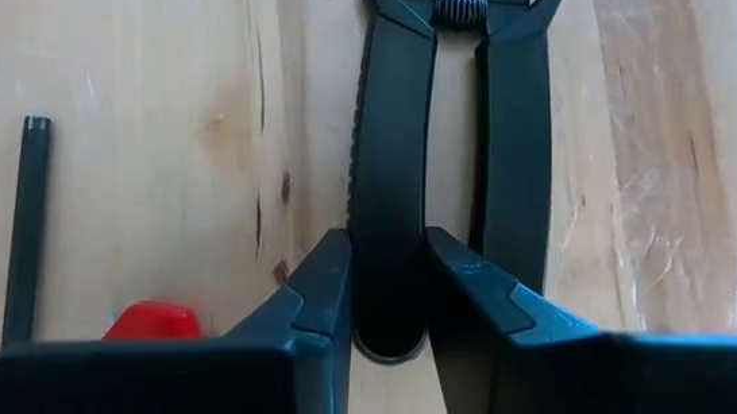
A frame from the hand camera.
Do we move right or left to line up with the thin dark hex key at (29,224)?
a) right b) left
b
